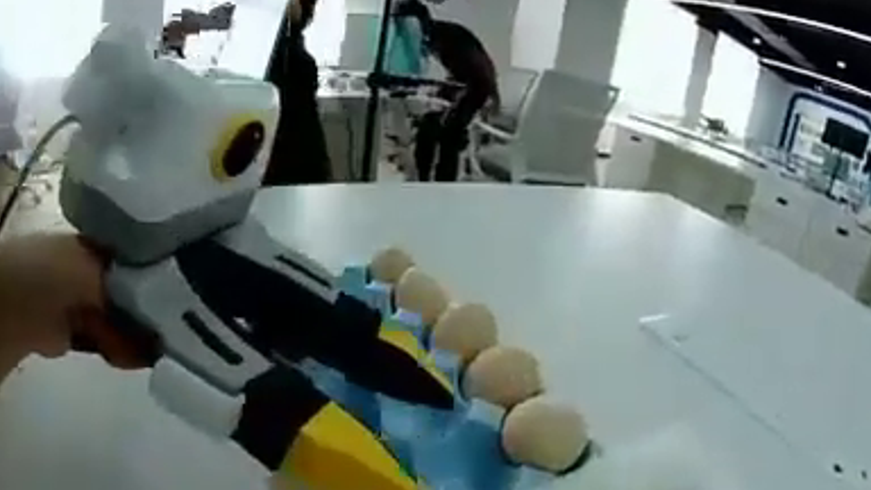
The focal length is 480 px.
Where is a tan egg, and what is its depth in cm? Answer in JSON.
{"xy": [502, 375], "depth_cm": 26.3}
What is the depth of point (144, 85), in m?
0.11
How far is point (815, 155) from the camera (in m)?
4.78
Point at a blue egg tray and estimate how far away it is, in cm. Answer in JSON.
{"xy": [450, 448], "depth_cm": 23.3}
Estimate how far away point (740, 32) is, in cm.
503.6
